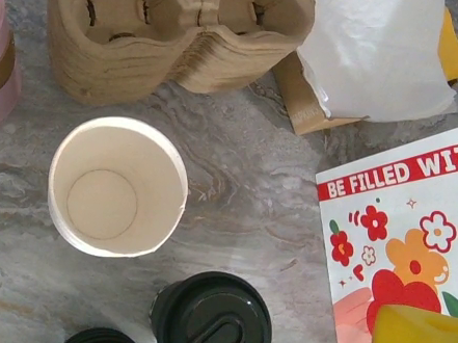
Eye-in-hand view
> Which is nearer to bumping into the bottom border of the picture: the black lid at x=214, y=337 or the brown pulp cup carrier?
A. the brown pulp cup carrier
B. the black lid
B
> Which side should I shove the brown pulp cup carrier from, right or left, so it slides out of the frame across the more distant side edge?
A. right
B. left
B
